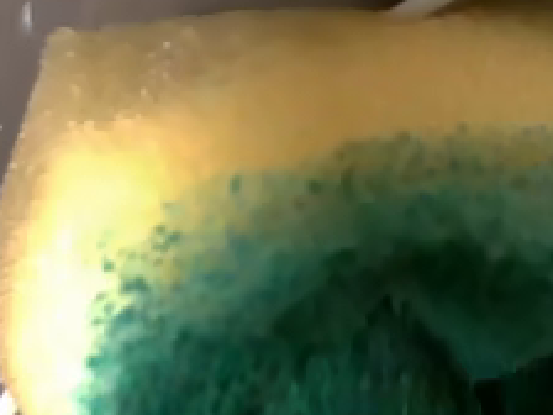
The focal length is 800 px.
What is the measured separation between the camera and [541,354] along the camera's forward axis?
0.066 metres

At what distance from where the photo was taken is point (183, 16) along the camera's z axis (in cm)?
7.6

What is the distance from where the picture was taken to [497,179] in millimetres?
57

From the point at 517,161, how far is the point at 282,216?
0.69 inches

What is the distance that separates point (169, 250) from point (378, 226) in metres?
0.015

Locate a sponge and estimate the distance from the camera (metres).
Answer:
[443,319], 0.063 metres

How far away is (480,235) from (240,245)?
0.017 meters

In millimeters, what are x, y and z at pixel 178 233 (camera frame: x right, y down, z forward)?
(-6, 2, 58)

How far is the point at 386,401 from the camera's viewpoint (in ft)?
0.211

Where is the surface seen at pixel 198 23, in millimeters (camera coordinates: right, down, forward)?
(-7, -17, 75)

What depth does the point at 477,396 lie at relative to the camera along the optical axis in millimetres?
68

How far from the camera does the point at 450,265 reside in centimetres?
6.0

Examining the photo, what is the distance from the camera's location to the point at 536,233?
58mm

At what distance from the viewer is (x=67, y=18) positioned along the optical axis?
0.076m
